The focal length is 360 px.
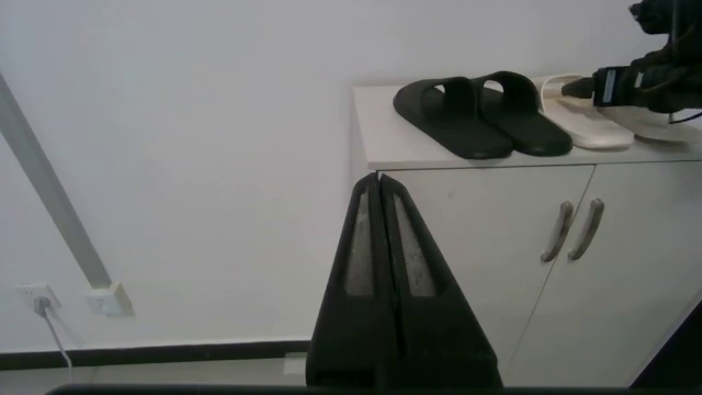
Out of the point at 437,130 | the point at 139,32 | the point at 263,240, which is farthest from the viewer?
the point at 263,240

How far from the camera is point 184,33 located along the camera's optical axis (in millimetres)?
492

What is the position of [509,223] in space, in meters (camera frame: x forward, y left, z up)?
(0.384, -0.173, -0.025)

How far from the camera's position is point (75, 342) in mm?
815

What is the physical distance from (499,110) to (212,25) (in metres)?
0.394

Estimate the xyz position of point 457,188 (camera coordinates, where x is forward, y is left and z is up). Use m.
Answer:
(0.350, -0.107, 0.012)

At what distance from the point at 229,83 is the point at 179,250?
13.62 inches

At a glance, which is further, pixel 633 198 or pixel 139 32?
pixel 139 32

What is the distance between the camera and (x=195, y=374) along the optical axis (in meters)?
0.845

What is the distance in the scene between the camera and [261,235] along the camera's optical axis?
0.680 metres

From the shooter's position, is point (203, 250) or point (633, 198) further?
point (203, 250)

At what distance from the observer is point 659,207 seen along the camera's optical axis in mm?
392

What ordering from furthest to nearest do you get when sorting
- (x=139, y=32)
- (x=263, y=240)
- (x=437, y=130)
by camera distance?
(x=263, y=240)
(x=139, y=32)
(x=437, y=130)

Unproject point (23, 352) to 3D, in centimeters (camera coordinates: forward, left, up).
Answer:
(82.1, 74.9, -35.2)

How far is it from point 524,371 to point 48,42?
2.806 ft

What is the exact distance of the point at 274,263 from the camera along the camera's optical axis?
722 millimetres

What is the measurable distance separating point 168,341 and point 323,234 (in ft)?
1.576

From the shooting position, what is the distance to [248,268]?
723 millimetres

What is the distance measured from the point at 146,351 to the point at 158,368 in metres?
0.056

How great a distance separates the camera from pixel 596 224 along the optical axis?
387mm

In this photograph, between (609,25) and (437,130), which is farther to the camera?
(609,25)

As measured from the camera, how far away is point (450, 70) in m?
0.547

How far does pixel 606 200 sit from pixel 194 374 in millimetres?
895
